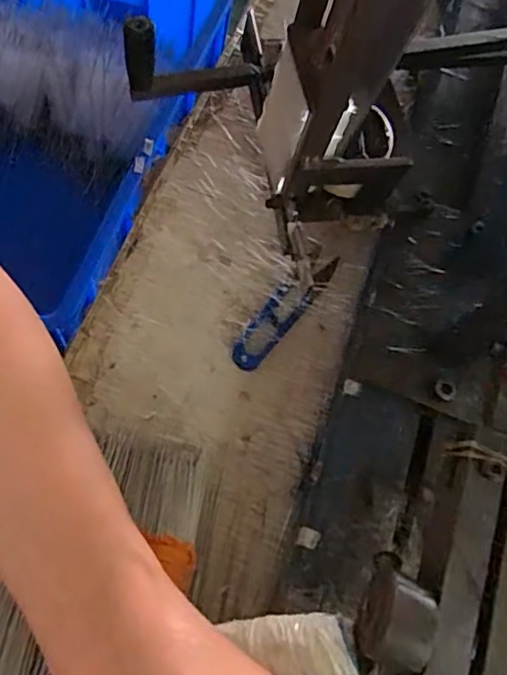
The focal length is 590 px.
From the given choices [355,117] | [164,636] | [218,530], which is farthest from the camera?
[218,530]

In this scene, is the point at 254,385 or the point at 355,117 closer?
the point at 355,117

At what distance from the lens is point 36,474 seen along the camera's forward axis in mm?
263

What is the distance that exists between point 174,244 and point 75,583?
266 millimetres

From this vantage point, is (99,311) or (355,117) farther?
(99,311)

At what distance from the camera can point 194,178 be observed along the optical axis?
0.472 metres

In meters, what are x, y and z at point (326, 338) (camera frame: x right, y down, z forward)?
(0.050, -0.002, 0.446)

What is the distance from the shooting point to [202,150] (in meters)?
0.483

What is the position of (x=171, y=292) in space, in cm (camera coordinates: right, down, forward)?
(-6.2, -3.5, 44.0)

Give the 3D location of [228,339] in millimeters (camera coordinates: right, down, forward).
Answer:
(-19, -1, 437)

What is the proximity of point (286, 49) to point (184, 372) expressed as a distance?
225 millimetres

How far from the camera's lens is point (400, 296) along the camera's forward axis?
1.387ft

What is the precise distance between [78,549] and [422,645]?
0.445ft

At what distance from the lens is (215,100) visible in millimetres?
499

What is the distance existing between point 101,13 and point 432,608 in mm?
948

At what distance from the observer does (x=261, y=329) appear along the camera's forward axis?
43.6 cm

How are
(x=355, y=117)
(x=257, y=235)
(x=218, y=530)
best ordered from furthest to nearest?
(x=257, y=235) → (x=218, y=530) → (x=355, y=117)

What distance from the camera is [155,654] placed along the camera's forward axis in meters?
0.228

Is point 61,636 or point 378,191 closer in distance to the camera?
point 61,636

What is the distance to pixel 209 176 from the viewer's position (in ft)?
1.562

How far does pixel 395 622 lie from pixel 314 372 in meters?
0.202

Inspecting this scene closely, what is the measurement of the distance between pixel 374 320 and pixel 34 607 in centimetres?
27.4

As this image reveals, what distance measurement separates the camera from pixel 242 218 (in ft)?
1.535
